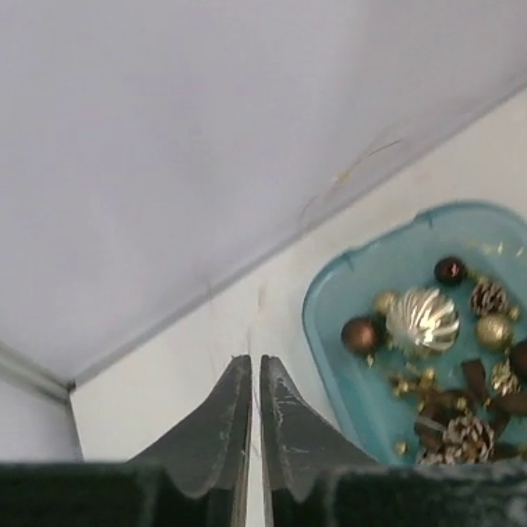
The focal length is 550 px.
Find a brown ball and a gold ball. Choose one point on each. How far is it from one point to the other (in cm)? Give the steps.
Brown ball: at (360, 335), depth: about 60.5 cm
Gold ball: at (494, 328), depth: about 55.5 cm
Offset across the image: about 12.9 cm
Depth offset = 60.5 - 55.5 = 5.0 cm
Distance = sqrt(offset across the image^2 + depth offset^2) = sqrt(12.9^2 + 5.0^2) = 13.8 cm
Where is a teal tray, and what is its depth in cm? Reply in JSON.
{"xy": [487, 234], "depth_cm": 58.5}
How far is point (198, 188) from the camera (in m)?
0.666
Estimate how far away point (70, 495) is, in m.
0.033
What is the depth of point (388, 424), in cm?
57.5
